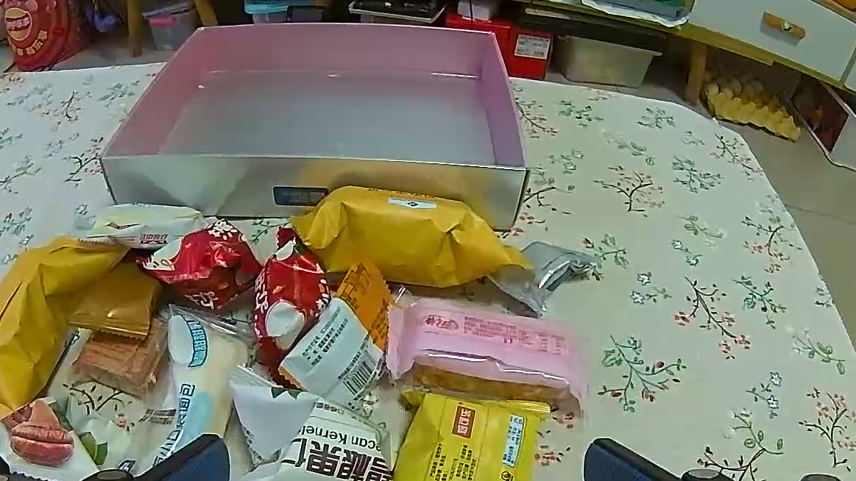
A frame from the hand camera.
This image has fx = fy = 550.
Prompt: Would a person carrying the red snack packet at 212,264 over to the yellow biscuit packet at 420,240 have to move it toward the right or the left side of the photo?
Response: Right

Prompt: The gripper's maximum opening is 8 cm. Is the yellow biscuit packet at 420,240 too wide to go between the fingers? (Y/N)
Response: N

